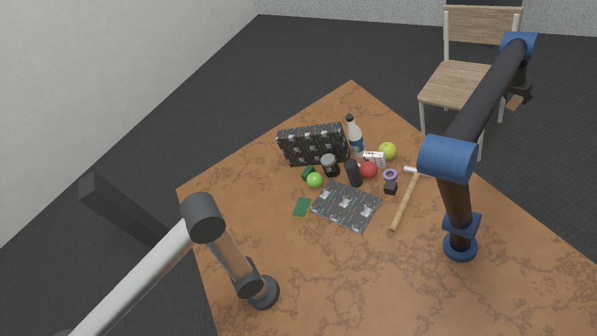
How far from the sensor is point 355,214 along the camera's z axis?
4.243 feet

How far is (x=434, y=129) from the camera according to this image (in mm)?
2541

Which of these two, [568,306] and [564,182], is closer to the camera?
[568,306]

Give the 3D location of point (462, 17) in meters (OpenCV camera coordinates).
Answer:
(0.973, -0.898, 1.992)

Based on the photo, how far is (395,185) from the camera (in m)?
1.291

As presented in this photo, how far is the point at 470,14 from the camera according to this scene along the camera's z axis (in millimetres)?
1950

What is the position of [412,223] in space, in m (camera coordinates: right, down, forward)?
(0.413, 0.202, 1.216)

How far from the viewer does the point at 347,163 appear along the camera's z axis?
1311 mm

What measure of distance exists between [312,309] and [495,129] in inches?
77.34

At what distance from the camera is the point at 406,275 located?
3.647 feet

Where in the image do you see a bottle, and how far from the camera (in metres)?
[355, 137], 1.381 metres

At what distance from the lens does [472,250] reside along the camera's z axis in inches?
41.69

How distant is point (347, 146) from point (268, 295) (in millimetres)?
693

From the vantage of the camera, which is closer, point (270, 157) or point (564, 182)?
point (270, 157)

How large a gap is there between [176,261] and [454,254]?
0.839 metres

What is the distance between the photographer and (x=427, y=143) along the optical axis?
24.06 inches

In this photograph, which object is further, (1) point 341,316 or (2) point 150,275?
(1) point 341,316

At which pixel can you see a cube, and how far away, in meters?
[390, 187], 1.290 meters

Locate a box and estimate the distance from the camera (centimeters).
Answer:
[313,144], 142.8 centimeters

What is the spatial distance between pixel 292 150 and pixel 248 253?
0.477m
